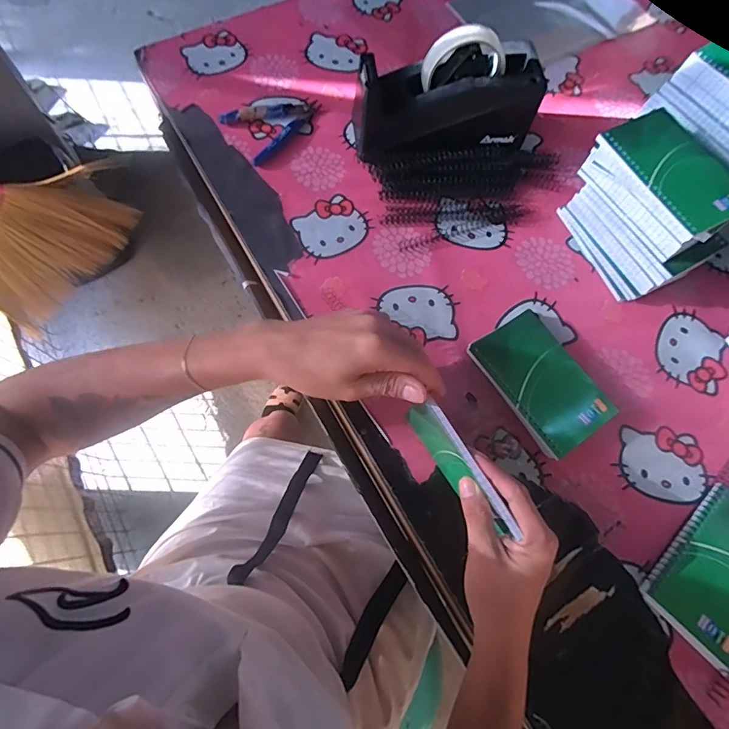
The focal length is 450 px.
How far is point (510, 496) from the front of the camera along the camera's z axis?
0.334 m

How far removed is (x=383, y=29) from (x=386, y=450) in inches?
23.69

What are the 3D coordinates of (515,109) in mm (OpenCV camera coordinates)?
(168, -283, 495)

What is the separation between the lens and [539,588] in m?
0.330

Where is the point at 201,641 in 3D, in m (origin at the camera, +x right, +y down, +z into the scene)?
(-0.093, 0.159, 0.256)

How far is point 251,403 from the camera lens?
1.341 meters

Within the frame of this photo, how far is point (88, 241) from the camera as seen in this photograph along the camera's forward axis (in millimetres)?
1276

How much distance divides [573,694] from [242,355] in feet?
1.249

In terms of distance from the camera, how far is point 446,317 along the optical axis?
0.474 metres

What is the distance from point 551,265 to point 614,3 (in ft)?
1.842

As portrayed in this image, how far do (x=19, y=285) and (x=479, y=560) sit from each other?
1.356m

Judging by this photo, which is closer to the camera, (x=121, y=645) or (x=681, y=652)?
(x=121, y=645)

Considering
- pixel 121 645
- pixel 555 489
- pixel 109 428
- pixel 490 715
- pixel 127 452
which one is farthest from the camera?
pixel 127 452

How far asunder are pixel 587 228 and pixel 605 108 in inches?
8.90

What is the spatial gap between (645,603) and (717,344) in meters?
0.280

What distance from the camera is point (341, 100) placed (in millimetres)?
581

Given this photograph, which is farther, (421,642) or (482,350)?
(421,642)

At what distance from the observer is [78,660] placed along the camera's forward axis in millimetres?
209

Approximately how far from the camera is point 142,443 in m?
1.303

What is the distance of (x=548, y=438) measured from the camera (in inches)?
16.22

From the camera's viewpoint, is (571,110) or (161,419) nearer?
(571,110)

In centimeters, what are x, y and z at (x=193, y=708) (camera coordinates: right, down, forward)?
(-8.8, 17.7, 22.9)

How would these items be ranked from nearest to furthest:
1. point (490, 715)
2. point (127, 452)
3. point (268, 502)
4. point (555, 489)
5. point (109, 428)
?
point (490, 715), point (109, 428), point (555, 489), point (268, 502), point (127, 452)
